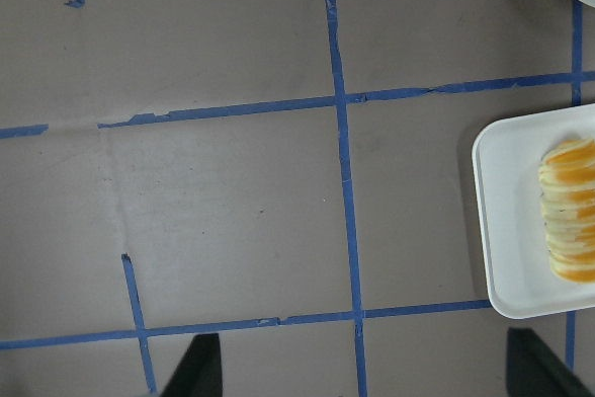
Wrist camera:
1. up or down, gripper frame, gripper line to the bread at pixel (574, 175), how far
(in inches)
0.8 in up.
2. In this camera frame, is the plate at pixel (509, 148) above or below where the gripper is pointing, i.e. should it move up or down?
Up.
3. The plate at pixel (509, 148) is on the left or the right of the end effector?
Right.
4. Does the bread at pixel (574, 175) sit on the left-hand side of the gripper in this picture? Return a boolean.
False
